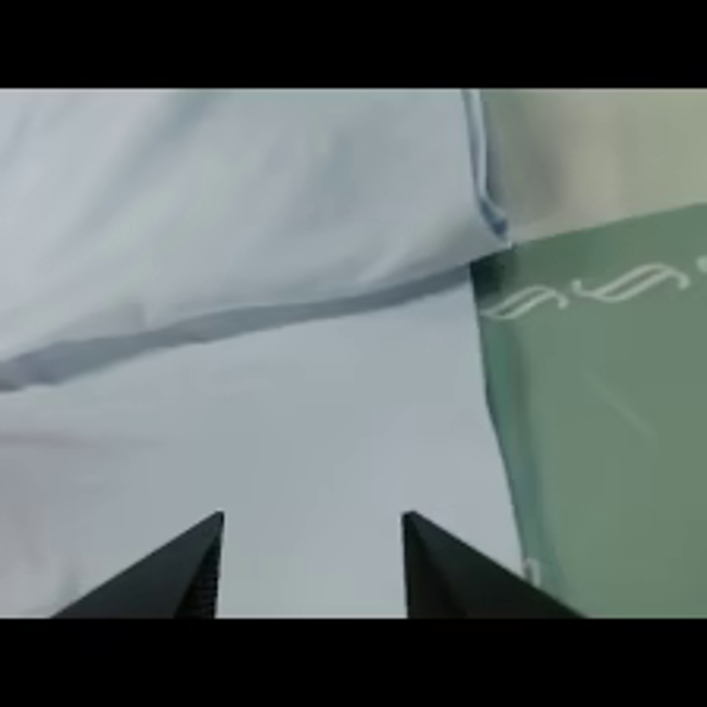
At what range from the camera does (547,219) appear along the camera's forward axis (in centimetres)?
23.2

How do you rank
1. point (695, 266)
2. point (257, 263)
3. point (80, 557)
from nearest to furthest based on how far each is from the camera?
1. point (695, 266)
2. point (257, 263)
3. point (80, 557)

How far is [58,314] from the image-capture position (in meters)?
0.398

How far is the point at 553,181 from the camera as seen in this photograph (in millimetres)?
229

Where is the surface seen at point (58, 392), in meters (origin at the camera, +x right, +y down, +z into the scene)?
(-0.142, 0.000, 0.412)

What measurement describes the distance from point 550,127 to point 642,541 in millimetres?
135

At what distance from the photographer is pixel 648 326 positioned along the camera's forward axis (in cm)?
22.0

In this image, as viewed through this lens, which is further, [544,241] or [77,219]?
[77,219]

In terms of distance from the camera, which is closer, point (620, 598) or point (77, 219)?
point (620, 598)

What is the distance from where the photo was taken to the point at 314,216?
285 millimetres

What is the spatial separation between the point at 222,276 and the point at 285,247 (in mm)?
38

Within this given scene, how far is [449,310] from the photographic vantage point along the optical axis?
0.259 meters

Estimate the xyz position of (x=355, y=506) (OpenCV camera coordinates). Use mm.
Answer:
(20, 48, 305)

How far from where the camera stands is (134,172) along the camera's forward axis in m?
0.340

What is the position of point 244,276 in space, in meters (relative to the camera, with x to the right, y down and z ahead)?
(-0.027, -0.050, 0.312)

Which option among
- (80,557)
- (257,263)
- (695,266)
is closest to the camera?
(695,266)

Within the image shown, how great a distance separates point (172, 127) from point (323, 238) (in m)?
0.094

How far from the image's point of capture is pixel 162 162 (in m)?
0.328

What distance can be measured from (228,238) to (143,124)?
0.071 m

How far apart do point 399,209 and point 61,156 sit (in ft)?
0.651

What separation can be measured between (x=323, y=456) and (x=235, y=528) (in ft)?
0.228

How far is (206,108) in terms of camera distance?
0.306 metres
